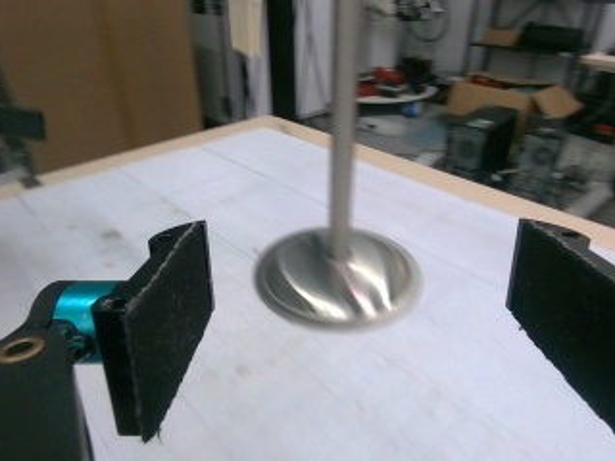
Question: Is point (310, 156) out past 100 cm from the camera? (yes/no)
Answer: no

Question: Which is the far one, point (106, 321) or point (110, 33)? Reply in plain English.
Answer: Point (110, 33) is the more distant one.

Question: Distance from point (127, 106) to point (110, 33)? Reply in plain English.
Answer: Close to 31 cm.

